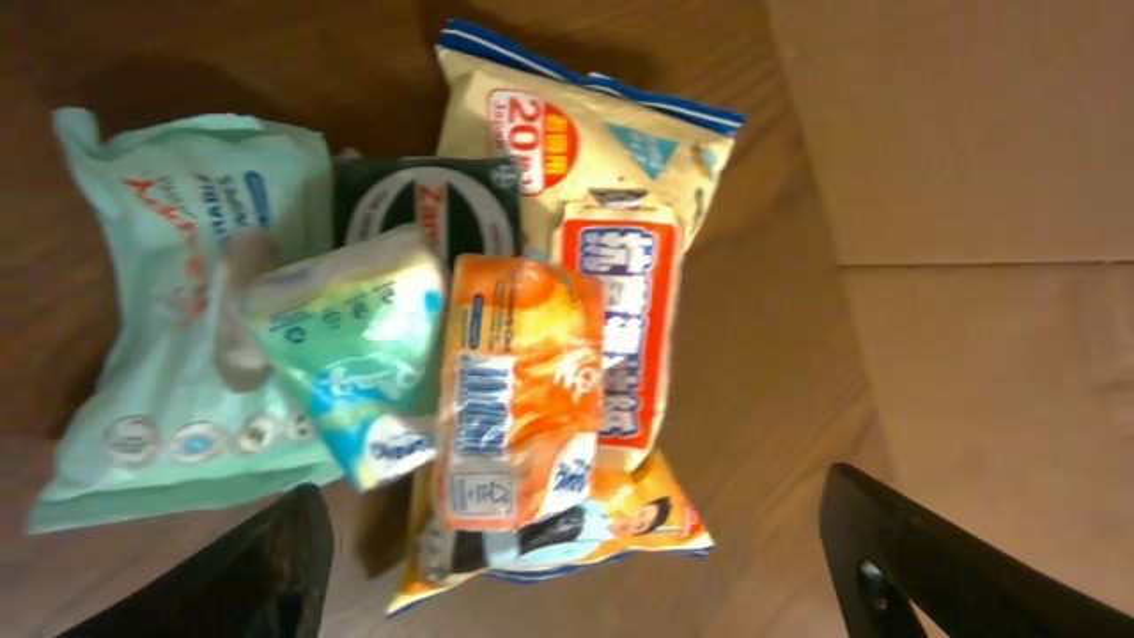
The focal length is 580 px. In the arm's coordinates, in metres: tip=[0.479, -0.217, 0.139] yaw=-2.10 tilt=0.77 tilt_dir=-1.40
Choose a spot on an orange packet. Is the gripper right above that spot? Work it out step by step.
Orange packet: pixel (514, 399)
Where the gripper would land: (385, 445)
Offset right in the picture: about 0.026 m
Offset up in the picture: about 0.014 m
Picture right, in the arm's axes = (cos(yaw), sin(yaw)) = (cos(-2.10), sin(-2.10)) = (-0.505, -0.863)
Picture up, in the arm's axes = (-sin(yaw), cos(yaw)) = (0.863, -0.505)
Move = offset right * picture right + offset up * picture up = 0.026 * (-0.505, -0.863) + 0.014 * (0.863, -0.505) = (-0.001, -0.030) m
Goal = tip + move = (0.479, -0.217) + (-0.001, -0.030) = (0.478, -0.247) m
Length of the move = sqrt((-0.001)^2 + (-0.030)^2) = 0.030 m
Lined up (within 0.02 m)? 0.030 >= 0.02, so no
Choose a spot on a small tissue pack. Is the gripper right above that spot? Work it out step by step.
Small tissue pack: pixel (346, 355)
Where the gripper would land: (385, 445)
Offset right in the picture: about -0.012 m
Offset up in the picture: about 0.026 m
Picture right, in the arm's axes = (cos(yaw), sin(yaw)) = (cos(-2.10), sin(-2.10)) = (-0.505, -0.863)
Picture up, in the arm's axes = (-sin(yaw), cos(yaw)) = (0.863, -0.505)
Move = offset right * picture right + offset up * picture up = -0.012 * (-0.505, -0.863) + 0.026 * (0.863, -0.505) = (0.028, -0.003) m
Goal = tip + move = (0.479, -0.217) + (0.028, -0.003) = (0.507, -0.220) m
Length of the move = sqrt(0.028^2 + (-0.003)^2) = 0.028 m
Lined up (within 0.02 m)? 0.028 >= 0.02, so no
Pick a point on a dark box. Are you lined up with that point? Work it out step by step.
Dark box: pixel (426, 202)
Where the gripper would land: (385, 445)
Offset right in the picture: about 0.011 m
Offset up in the picture: about 0.071 m
Picture right, in the arm's axes = (cos(yaw), sin(yaw)) = (cos(-2.10), sin(-2.10)) = (-0.505, -0.863)
Picture up, in the arm's axes = (-sin(yaw), cos(yaw)) = (0.863, -0.505)
Move = offset right * picture right + offset up * picture up = 0.011 * (-0.505, -0.863) + 0.071 * (0.863, -0.505) = (0.056, -0.045) m
Goal = tip + move = (0.479, -0.217) + (0.056, -0.045) = (0.535, -0.262) m
Length of the move = sqrt(0.056^2 + (-0.045)^2) = 0.072 m
Lined up (within 0.02 m)? 0.072 >= 0.02, so no
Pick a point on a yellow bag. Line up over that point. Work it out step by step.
Yellow bag: pixel (603, 195)
Where the gripper would land: (385, 445)
Offset right in the picture: about 0.080 m
Offset up in the picture: about 0.084 m
Picture right, in the arm's axes = (cos(yaw), sin(yaw)) = (cos(-2.10), sin(-2.10)) = (-0.505, -0.863)
Picture up, in the arm's axes = (-sin(yaw), cos(yaw)) = (0.863, -0.505)
Move = offset right * picture right + offset up * picture up = 0.080 * (-0.505, -0.863) + 0.084 * (0.863, -0.505) = (0.032, -0.111) m
Goal = tip + move = (0.479, -0.217) + (0.032, -0.111) = (0.511, -0.328) m
Length of the move = sqrt(0.032^2 + (-0.111)^2) = 0.116 m
Lined up before the move (within 0.02 m)? 0.116 >= 0.02, so no
